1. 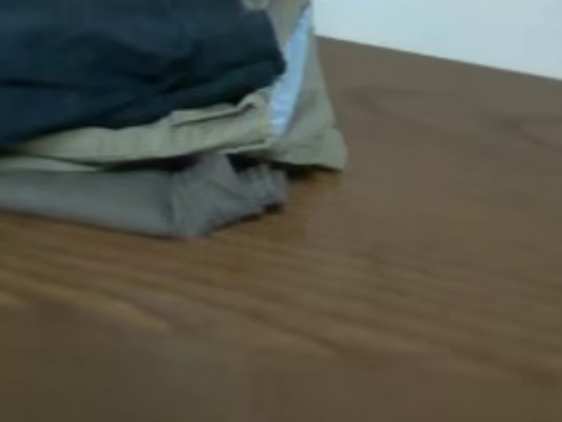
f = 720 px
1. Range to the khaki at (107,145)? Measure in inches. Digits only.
14.3
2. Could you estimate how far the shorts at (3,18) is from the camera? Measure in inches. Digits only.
14.2
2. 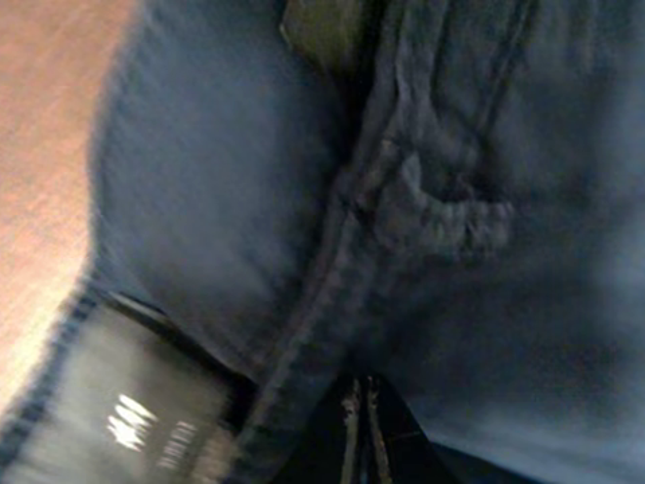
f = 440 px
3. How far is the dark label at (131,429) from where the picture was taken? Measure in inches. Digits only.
3.7
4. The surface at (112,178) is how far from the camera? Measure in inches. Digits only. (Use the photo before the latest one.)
14.5
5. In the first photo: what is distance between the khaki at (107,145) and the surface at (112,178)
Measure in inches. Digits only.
0.7
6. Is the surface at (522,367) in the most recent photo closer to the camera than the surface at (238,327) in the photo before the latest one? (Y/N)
Y
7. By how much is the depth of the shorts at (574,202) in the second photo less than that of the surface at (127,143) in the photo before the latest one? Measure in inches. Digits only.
10.5
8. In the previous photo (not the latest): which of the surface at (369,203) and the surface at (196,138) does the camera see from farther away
surface at (369,203)
